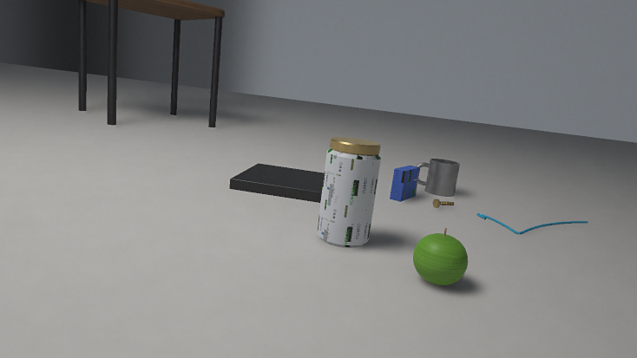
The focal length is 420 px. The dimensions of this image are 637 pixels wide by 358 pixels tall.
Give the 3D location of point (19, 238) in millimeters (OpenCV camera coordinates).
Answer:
(-359, 72, 522)

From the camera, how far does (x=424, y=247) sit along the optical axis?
511mm

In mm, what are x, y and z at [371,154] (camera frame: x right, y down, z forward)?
(75, -34, 586)

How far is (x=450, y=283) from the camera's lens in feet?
1.66

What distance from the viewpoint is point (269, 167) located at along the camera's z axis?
3.246ft

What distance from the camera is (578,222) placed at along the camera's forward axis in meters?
0.90

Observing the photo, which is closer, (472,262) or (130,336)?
(130,336)

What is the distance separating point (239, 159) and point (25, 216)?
1.990 feet

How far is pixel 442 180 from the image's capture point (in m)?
1.00

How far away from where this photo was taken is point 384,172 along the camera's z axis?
1.21m

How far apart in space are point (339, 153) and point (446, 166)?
486mm

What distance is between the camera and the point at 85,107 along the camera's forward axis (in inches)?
69.28

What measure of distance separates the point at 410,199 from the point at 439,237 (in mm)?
423

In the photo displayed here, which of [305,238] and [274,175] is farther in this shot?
[274,175]

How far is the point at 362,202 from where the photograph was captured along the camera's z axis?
59.4 centimetres

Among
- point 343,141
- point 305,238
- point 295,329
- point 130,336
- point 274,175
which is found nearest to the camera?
point 130,336

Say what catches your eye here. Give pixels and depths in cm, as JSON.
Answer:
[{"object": "box", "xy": [280, 182], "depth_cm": 86.1}, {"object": "jar", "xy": [349, 192], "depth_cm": 58.7}, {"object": "mug", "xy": [441, 177], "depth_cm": 99.5}]

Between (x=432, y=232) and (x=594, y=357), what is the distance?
33.8 cm
